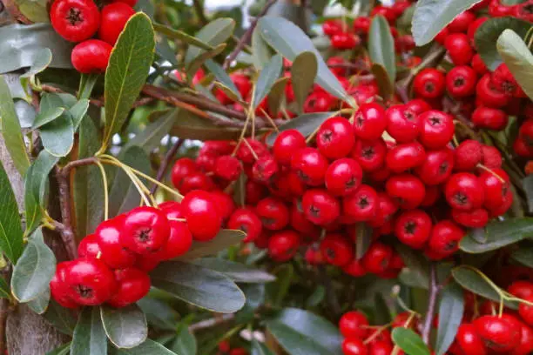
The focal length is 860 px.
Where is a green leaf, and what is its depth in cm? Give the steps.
Position in the image: (126, 71)
Edges: (104, 148), (144, 14)
Span in pixels = √((144 - 104)² + (148 - 14)²) = 140 px
Actual span ≈ 2.1 cm
Distance from the camera = focal length · actual span / span in pixels = 860 · 2.1 / 140 = 12.9 cm
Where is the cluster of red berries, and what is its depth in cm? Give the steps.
Position in the image: (132, 251)
Edges: (54, 298), (214, 203)
Span in pixels = √((214 - 54)² + (298 - 203)²) = 186 px
Actual span ≈ 2.8 cm
Distance from the camera = focal length · actual span / span in pixels = 860 · 2.8 / 186 = 12.9 cm
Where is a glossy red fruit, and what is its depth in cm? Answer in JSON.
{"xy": [90, 281], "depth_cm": 12.4}
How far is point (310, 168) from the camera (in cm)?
14.5
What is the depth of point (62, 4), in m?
0.134
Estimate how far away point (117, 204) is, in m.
0.147
